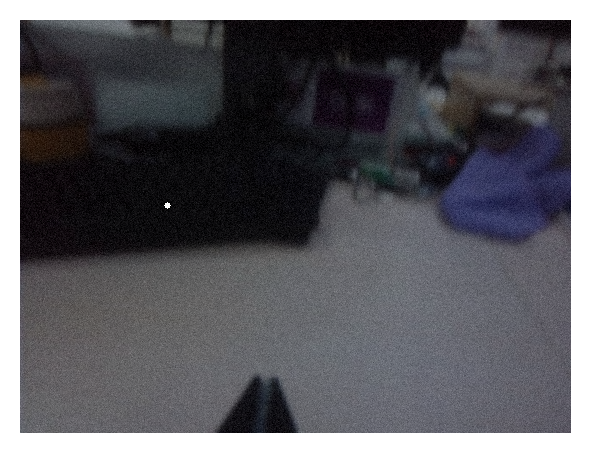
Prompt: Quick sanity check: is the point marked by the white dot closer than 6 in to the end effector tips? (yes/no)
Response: No

